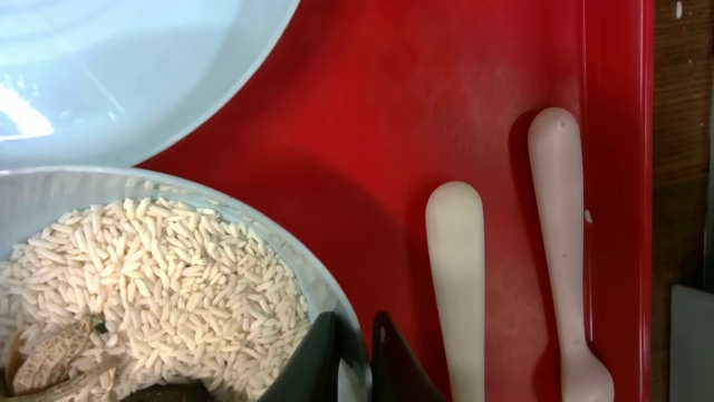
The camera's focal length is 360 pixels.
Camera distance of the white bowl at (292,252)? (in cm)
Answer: Estimated at 11.8 cm.
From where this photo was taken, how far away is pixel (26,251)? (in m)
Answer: Roughly 0.104 m.
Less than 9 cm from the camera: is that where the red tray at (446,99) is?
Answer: No.
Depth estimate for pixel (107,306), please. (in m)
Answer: Roughly 0.108 m.
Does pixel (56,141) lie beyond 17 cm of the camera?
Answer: No.
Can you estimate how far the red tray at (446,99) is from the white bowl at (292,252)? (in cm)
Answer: 7.6 cm or so.
